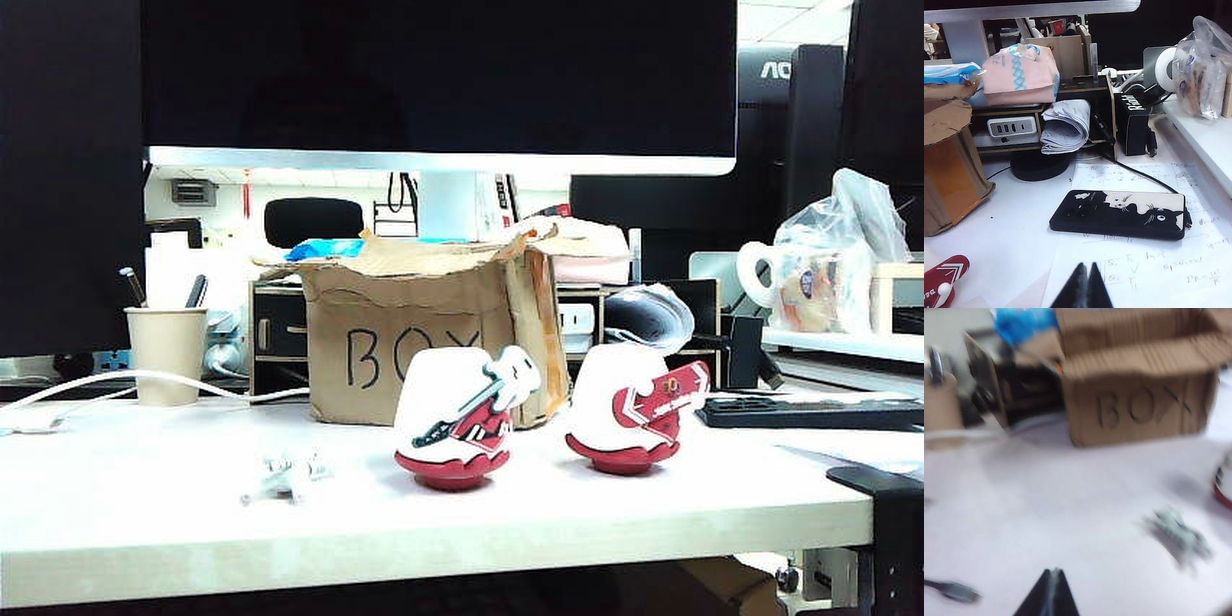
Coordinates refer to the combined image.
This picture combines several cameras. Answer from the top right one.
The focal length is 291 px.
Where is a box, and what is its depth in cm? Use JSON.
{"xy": [943, 167], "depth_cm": 35.8}
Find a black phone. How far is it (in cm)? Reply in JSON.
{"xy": [1120, 214], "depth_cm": 37.0}
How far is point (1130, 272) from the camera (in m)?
0.305
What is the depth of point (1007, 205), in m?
0.424
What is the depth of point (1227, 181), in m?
0.367
